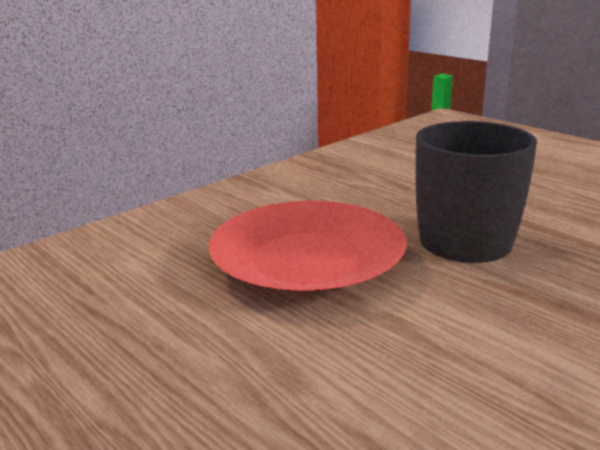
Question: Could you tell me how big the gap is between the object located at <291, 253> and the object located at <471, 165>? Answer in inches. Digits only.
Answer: 0.7

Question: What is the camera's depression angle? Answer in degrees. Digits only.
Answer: 25

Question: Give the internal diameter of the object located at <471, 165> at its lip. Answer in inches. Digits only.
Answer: 3.1

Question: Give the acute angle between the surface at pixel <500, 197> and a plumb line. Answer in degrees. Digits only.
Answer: 3

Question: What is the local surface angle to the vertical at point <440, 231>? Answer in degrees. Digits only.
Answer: 8

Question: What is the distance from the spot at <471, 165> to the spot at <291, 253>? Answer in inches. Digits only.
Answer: 5.8

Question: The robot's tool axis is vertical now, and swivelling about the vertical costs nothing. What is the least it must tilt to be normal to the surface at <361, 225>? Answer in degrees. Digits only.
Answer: 27

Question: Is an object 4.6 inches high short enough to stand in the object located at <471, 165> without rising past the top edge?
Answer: no

